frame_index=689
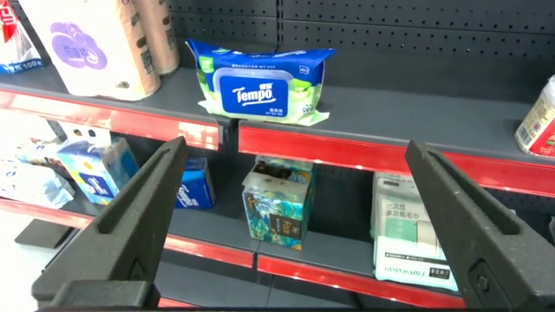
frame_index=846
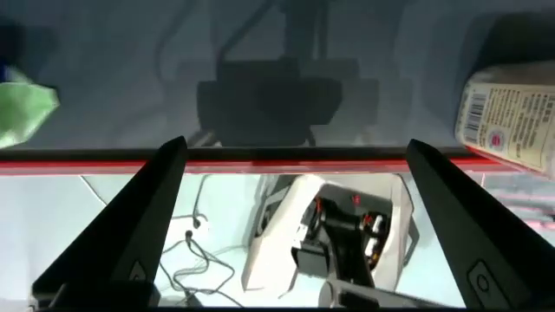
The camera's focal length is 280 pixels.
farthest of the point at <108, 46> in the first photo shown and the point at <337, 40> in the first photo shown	the point at <337, 40> in the first photo shown
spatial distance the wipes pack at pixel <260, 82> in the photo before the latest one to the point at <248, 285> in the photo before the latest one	70.3 cm
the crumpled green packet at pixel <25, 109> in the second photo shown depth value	17.6 cm
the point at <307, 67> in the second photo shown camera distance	17.9 cm
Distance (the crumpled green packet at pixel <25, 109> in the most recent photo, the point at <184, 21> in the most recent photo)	11.2 cm
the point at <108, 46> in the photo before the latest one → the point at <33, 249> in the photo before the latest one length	257.6 cm
